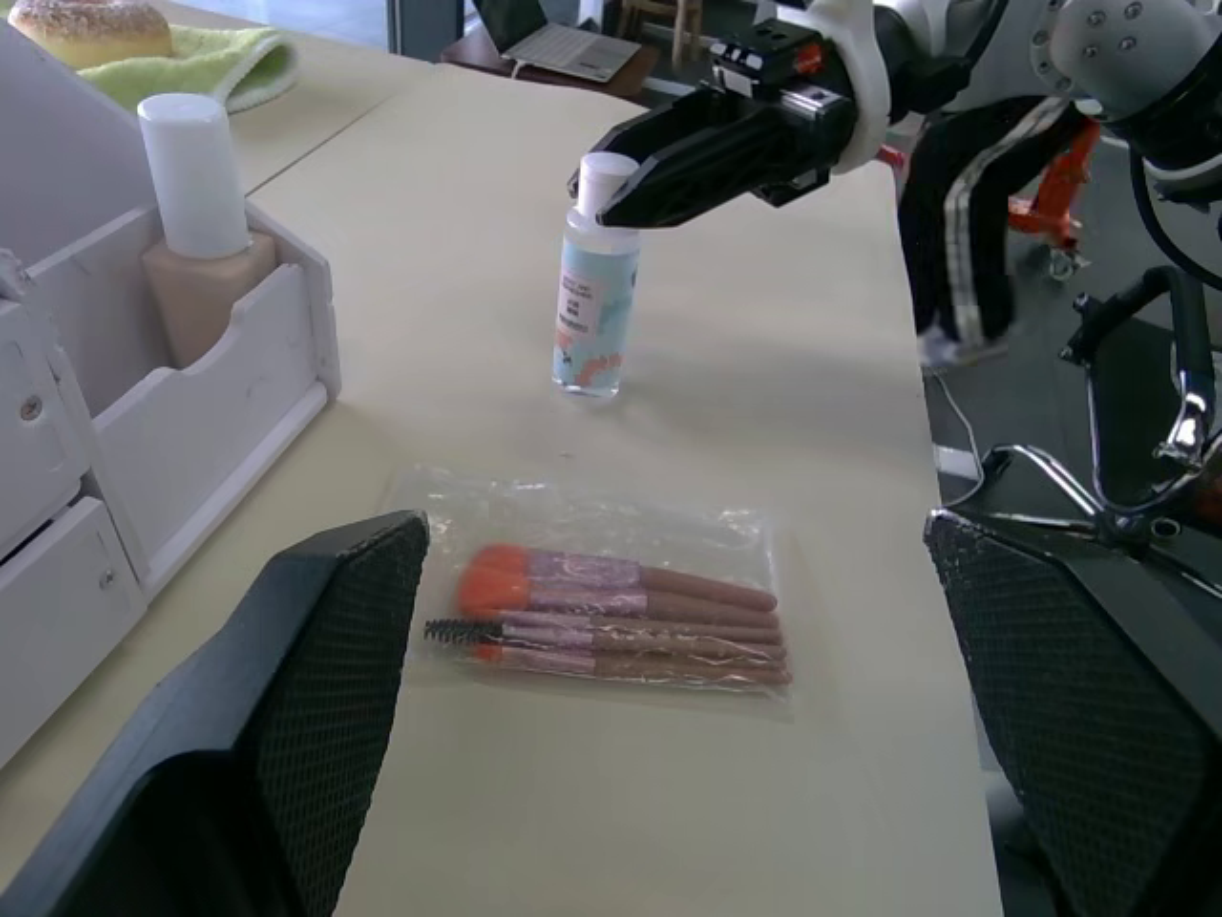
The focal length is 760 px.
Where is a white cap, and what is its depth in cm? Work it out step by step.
Pixel: (188, 144)
Opposite edges: (152, 184), (234, 166)
Size in pixels = √((234 − 152)² + (184 − 166)²) = 84 px
True size ≈ 2.5 cm
Distance from the camera = focal length × true size ÷ size in pixels = 760 × 2.5 ÷ 84 = 22.6 cm
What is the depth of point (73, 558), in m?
0.188
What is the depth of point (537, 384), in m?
0.347
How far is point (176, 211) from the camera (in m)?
0.235
